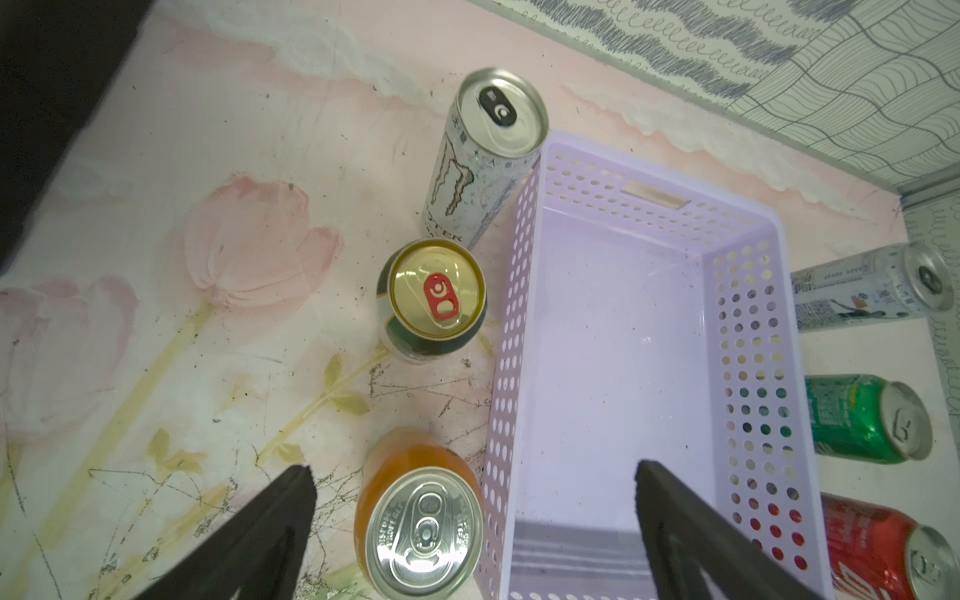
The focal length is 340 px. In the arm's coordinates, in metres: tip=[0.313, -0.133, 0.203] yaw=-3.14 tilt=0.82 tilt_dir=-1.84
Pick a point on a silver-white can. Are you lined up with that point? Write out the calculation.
Silver-white can: at (498, 126)
Where the gripper would land if lowered straight down: (429, 449)
Error right in the picture ≈ 0.025 m
Error up in the picture ≈ 0.156 m
Picture right, in the arm's axes = (cos(yaw), sin(yaw)) = (cos(-3.14), sin(-3.14)) = (-1.000, -0.002)
Picture up, in the arm's axes = (-sin(yaw), cos(yaw)) = (0.002, -1.000)
Move = error right × picture right + error up × picture up = 0.025 × (-1.000, -0.002) + 0.156 × (0.002, -1.000) = (-0.025, -0.156) m
Target = tip + move = (0.313, -0.133) + (-0.025, -0.156) = (0.288, -0.289) m
Length of the move = √((-0.025)² + (-0.156)²) = 0.158 m
Lined up (within 0.02 m)? 0.158 ≥ 0.02, so no
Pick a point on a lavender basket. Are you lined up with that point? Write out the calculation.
Lavender basket: at (648, 353)
Where the gripper would land if lowered straight down: (429, 449)
Error right in the picture ≈ 0.237 m
Error up in the picture ≈ 0.068 m
Picture right, in the arm's axes = (cos(yaw), sin(yaw)) = (cos(-3.14), sin(-3.14)) = (-1.000, -0.002)
Picture up, in the arm's axes = (-sin(yaw), cos(yaw)) = (0.002, -1.000)
Move = error right × picture right + error up × picture up = 0.237 × (-1.000, -0.002) + 0.068 × (0.002, -1.000) = (-0.237, -0.068) m
Target = tip + move = (0.313, -0.133) + (-0.237, -0.068) = (0.076, -0.201) m
Length of the move = √((-0.237)² + (-0.068)²) = 0.247 m
Lined up (within 0.02 m)? 0.247 ≥ 0.02, so no
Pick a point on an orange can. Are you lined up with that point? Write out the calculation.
Orange can: at (418, 523)
Where the gripper would land if lowered straight down: (429, 449)
Error right in the picture ≈ -0.005 m
Error up in the picture ≈ -0.029 m
Picture right, in the arm's axes = (cos(yaw), sin(yaw)) = (cos(-3.14), sin(-3.14)) = (-1.000, -0.002)
Picture up, in the arm's axes = (-sin(yaw), cos(yaw)) = (0.002, -1.000)
Move = error right × picture right + error up × picture up = -0.005 × (-1.000, -0.002) + (-0.029) × (0.002, -1.000) = (0.005, 0.029) m
Target = tip + move = (0.313, -0.133) + (0.005, 0.029) = (0.318, -0.104) m
Length of the move = √(0.005² + 0.029²) = 0.029 m
Lined up (within 0.02 m)? 0.029 ≥ 0.02, so no
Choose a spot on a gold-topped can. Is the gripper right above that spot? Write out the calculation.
Gold-topped can: at (431, 286)
Where the gripper would land if lowered straight down: (429, 449)
Error right in the picture ≈ -0.004 m
Error up in the picture ≈ 0.078 m
Picture right, in the arm's axes = (cos(yaw), sin(yaw)) = (cos(-3.14), sin(-3.14)) = (-1.000, -0.002)
Picture up, in the arm's axes = (-sin(yaw), cos(yaw)) = (0.002, -1.000)
Move = error right × picture right + error up × picture up = -0.004 × (-1.000, -0.002) + 0.078 × (0.002, -1.000) = (0.004, -0.078) m
Target = tip + move = (0.313, -0.133) + (0.004, -0.078) = (0.317, -0.211) m
Length of the move = √(0.004² + (-0.078)²) = 0.078 m
Lined up (within 0.02 m)? 0.078 ≥ 0.02, so no
